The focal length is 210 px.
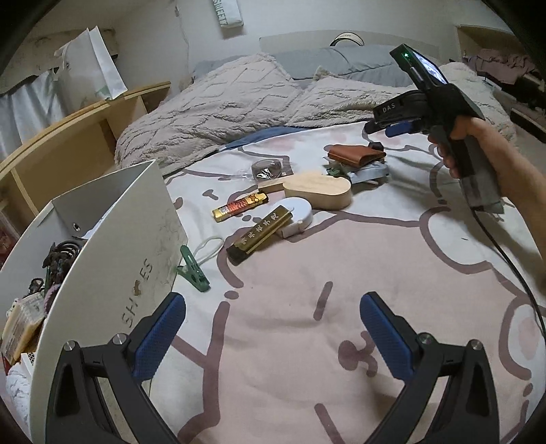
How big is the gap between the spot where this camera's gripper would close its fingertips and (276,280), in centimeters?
6.0

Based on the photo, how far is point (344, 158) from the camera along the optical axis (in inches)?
9.67

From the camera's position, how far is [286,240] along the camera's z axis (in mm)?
227

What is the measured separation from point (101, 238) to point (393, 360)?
0.18 m

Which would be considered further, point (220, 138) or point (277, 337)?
point (220, 138)

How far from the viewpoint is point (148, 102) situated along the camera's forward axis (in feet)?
3.08

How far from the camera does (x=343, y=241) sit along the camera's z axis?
204 millimetres

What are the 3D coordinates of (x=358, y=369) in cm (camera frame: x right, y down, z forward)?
(6.0, 9.2, 11.3)

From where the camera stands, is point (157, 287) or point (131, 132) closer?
point (157, 287)

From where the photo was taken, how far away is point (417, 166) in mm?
269

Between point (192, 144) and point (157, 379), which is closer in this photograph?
point (157, 379)

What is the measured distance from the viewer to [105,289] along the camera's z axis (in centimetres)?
10.7

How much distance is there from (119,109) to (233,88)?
64.1cm

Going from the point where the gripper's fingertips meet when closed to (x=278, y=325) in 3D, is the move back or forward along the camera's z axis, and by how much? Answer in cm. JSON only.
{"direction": "forward", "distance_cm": 2.4}

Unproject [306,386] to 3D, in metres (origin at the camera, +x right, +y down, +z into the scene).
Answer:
(0.024, 0.102, 0.113)

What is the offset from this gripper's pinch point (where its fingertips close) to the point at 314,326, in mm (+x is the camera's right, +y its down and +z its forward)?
(34, 35, 17)

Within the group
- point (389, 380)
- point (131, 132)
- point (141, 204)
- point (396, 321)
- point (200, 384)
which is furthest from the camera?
point (131, 132)

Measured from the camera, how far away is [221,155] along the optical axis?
42.9 cm

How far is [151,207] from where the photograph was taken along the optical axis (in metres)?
0.18

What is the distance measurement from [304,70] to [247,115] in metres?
0.38

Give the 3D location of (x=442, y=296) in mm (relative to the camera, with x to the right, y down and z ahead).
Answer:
(144, 52, 127)

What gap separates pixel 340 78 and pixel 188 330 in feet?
2.71

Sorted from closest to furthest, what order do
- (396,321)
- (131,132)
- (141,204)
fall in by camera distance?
1. (396,321)
2. (141,204)
3. (131,132)

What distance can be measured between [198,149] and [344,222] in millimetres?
404

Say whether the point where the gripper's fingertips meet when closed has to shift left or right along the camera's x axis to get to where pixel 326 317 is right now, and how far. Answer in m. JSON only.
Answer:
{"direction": "right", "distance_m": 0.044}

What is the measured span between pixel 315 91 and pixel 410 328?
660 millimetres

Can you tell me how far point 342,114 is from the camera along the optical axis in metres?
0.42
